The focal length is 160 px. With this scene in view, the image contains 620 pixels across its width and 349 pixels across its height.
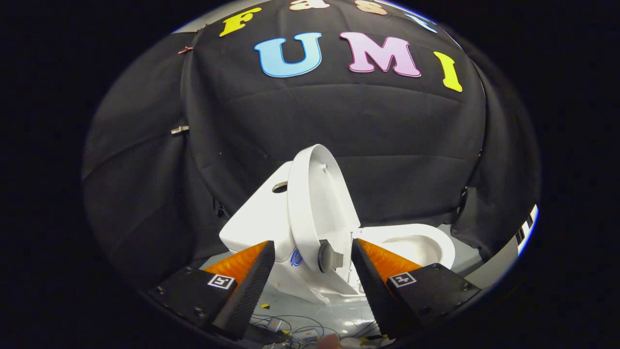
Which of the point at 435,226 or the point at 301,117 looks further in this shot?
the point at 435,226

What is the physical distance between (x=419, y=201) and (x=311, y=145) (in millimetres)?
753

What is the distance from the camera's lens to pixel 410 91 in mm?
514

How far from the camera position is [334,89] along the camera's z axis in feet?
1.864

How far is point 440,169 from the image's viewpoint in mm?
701

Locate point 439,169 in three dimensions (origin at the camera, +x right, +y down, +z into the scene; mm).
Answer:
(715, -73, 703)

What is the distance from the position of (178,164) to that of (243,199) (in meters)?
0.497

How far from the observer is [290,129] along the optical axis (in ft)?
2.228

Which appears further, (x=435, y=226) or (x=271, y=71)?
(x=435, y=226)

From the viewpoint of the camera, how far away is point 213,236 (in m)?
0.971

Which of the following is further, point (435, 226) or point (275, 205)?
point (435, 226)

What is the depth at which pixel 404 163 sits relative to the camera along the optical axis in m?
0.714

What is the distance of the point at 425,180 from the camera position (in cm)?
75.0

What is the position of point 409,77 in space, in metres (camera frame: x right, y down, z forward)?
(0.438, -0.550, 0.474)

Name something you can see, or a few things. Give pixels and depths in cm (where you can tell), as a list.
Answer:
- white tank [256,217]: 25.2 cm
- pale floor [333,309]
- round grey hinge cap [326,257]
- toilet lid [315,202]
- small clip [180,129]
- square marker [221,280]: 6.4 cm

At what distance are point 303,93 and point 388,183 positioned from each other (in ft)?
2.165

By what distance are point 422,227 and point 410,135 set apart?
48.1cm

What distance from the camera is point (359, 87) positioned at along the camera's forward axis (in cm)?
55.1
